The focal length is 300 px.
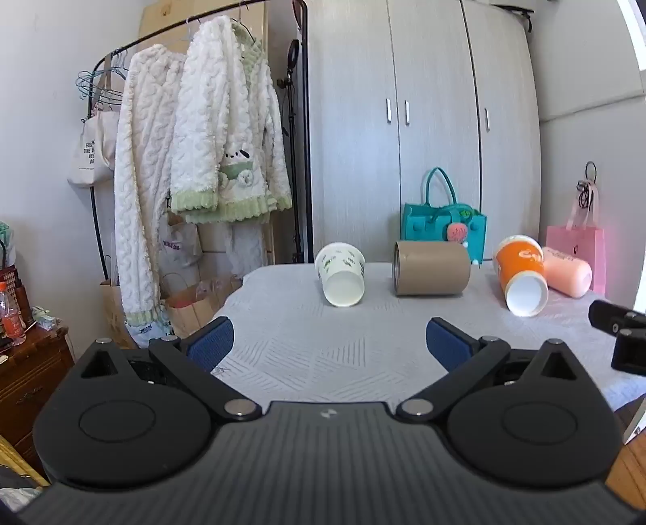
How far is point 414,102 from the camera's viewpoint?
100.0cm

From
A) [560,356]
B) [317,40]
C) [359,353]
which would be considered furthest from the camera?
[317,40]

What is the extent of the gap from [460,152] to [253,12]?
106.0cm

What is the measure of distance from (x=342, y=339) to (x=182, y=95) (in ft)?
2.227

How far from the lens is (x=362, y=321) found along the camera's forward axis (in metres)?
0.337

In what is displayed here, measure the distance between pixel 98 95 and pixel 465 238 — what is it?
1.536 m

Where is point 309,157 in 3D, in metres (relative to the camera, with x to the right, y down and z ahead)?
(-0.056, -0.307, 0.983)

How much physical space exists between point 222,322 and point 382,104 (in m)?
1.075

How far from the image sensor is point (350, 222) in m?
1.107

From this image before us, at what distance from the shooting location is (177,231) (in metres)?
1.153

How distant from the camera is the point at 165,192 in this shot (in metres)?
0.833

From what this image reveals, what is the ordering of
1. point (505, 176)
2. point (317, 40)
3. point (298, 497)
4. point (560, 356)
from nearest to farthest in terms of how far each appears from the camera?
point (298, 497)
point (560, 356)
point (317, 40)
point (505, 176)

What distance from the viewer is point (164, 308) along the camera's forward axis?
95.1 centimetres

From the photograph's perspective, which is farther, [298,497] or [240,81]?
[240,81]

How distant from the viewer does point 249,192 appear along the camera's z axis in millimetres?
793

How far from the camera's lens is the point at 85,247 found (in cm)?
100.0

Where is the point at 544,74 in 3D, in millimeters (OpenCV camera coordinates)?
(959, -766, 889)

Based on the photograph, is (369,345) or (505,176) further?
(505,176)

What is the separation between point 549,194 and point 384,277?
1.080 meters

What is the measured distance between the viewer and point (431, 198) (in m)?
1.073

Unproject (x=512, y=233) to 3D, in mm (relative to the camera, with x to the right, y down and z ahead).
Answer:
(796, -66, 1112)

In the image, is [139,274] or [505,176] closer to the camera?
[139,274]

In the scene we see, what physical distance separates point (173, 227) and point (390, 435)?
49.91 inches
